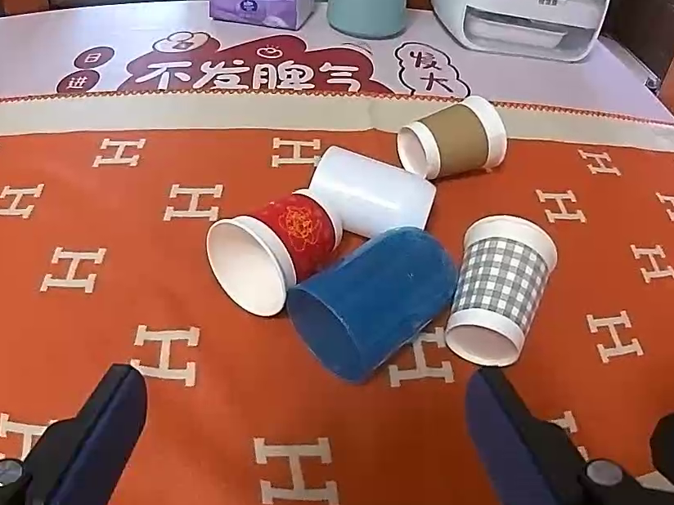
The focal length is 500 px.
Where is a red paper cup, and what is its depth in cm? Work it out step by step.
Position in the image: (259, 253)
Endpoints: (216, 278), (341, 232)
Apparent size = √((341 - 216)² + (278 - 232)²) = 133 px
Real size ≈ 9.9 cm
Distance from the camera = focal length × real size / apparent size = 500 × 9.9 / 133 = 37.2 cm
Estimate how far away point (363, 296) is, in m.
0.31
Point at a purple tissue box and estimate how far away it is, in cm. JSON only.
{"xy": [286, 6], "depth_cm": 67.7}
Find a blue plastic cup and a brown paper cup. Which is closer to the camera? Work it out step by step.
Blue plastic cup: at (354, 312), depth ≈ 30.1 cm
Brown paper cup: at (464, 136), depth ≈ 44.4 cm
Depths: 30.1 < 44.4
Closer: blue plastic cup
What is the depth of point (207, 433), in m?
0.30
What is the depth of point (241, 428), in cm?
30.1
